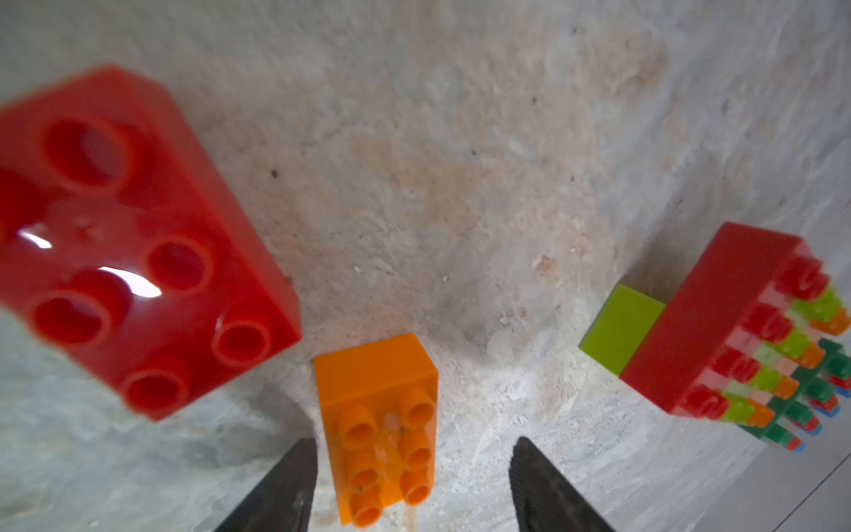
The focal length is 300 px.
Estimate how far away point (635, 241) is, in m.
0.111
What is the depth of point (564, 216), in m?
0.095
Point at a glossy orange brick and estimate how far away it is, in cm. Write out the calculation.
Location: (376, 381)
Endpoints: (327, 441), (436, 421)
Size in the image = √((436 − 327)² + (441 − 421)²) = 111 px
Actual size ≈ 2.8 cm
Distance = focal length × actual size / size in the image = 300 × 2.8 / 111 = 7.6 cm
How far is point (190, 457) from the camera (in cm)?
7.8
